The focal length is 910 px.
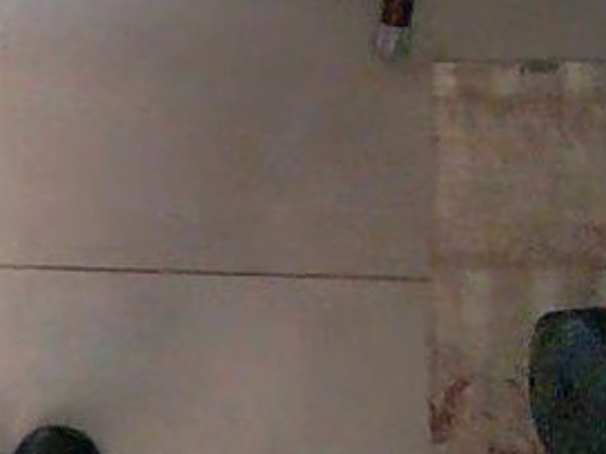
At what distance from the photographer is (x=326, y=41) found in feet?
2.293

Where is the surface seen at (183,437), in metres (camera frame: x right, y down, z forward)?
(-0.088, 0.154, 0.654)

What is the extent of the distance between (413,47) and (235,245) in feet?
0.677

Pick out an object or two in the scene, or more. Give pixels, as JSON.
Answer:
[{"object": "tiled floor", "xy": [186, 154]}]

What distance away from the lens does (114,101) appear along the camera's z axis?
663 mm

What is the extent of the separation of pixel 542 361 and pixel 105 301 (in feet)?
1.879

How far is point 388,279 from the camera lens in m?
0.698

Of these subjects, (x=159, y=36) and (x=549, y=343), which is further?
(x=159, y=36)

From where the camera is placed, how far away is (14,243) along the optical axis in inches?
25.24

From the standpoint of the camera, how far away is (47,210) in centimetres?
64.7

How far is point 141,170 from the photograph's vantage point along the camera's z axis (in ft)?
2.174

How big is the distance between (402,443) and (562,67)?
31.5 centimetres

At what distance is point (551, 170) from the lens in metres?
0.731

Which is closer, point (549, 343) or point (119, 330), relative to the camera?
point (549, 343)

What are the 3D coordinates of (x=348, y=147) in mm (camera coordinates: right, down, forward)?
(32, -60, 698)

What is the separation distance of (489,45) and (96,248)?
0.340 meters

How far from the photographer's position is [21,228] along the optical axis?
643mm
